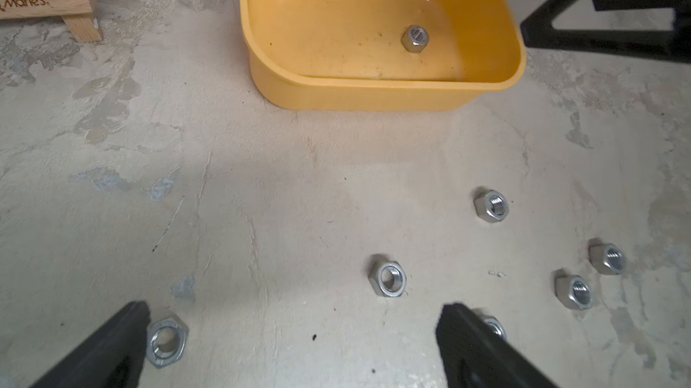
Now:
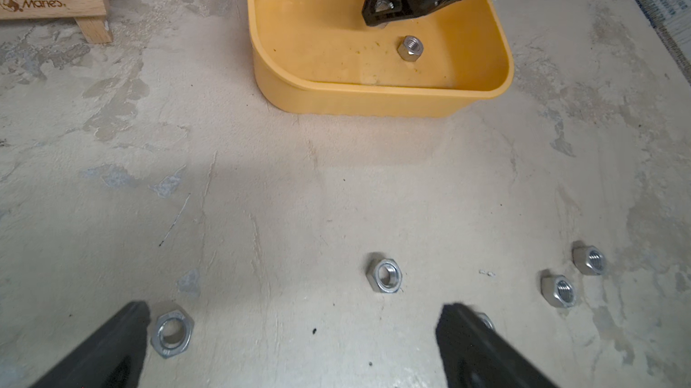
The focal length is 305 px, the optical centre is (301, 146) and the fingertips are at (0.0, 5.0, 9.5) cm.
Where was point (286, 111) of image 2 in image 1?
[283, 108]
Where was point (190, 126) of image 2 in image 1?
[183, 125]
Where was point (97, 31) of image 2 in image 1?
[86, 30]
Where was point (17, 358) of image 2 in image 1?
[8, 369]
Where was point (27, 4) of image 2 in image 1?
[9, 4]
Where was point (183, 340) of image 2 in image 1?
[177, 349]
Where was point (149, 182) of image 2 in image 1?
[141, 185]
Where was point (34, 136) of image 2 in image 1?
[23, 140]
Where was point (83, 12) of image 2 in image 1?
[67, 10]
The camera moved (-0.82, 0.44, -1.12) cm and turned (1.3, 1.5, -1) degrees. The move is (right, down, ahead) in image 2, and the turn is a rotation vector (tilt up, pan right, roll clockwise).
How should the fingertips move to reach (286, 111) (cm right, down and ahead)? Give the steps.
Match in image 1: (283, 108)
Lens distortion: small
Corrected for the turn = (283, 108) rotated by (-1.3, -1.5, 1) degrees = (276, 115)
Shift in x = 276 - 286 = -10 px
Pixels from centre = 276 - 301 = -25 px
Depth = (focal length * move right - pixels from centre * move ahead) / shift = (305 * (-0.82) - (-25) * (-1.12)) / (-10) = (-250.1 - 28) / (-10) = -278.1 / (-10) = 27.8 cm
Right of the camera ≈ -1.4 cm
Down from the camera ≈ -3.0 cm
From the fingertips = (right, down, depth) - fingertips = (-1.4, -3.0, 27.8) - (0.0, 5.0, 9.5) = (-1.4, -8.0, 18.3) cm
Would the fingertips close on that exact spot? no
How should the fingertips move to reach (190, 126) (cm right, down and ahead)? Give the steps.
Match in image 1: (183, 125)
Lens distortion: small
Corrected for the turn = (183, 125) rotated by (-1.3, -1.5, 1) degrees = (174, 130)
Shift in x = 174 - 190 = -16 px
Pixels from centre = 174 - 301 = -127 px
Depth = (focal length * move right - pixels from centre * move ahead) / shift = (305 * (-0.82) - (-127) * (-1.12)) / (-16) = (-250.1 - 142.24) / (-16) = -392.34 / (-16) = 24.5 cm
Right of the camera = (x - centre x) * depth / focal length = (190 - 301) * 24.5 / 305 = -8.9 cm
Down from the camera = (y - centre y) * depth / focal length = (126 - 146) * 24.5 / 305 = -1.6 cm
From the fingertips = (right, down, depth) - fingertips = (-8.9, -1.6, 24.5) - (0.0, 5.0, 9.5) = (-8.9, -6.6, 15.0) cm
Would the fingertips close on that exact spot? no
